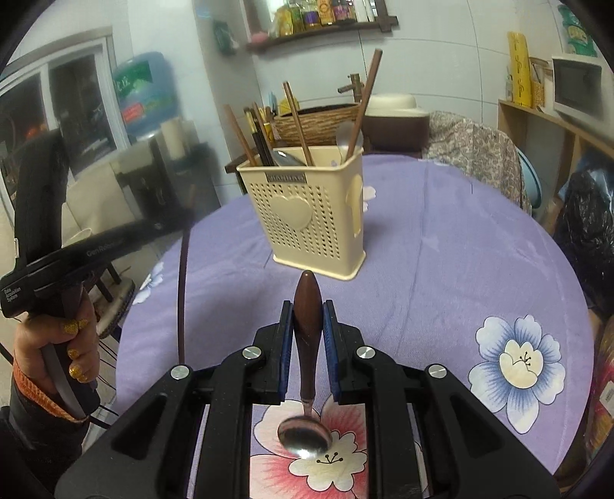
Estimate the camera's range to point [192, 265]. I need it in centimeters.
39.5
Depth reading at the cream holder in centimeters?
26.4
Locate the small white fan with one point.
Small white fan not visible.
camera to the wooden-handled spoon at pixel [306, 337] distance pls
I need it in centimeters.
10.9
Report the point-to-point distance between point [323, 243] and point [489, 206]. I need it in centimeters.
34.8
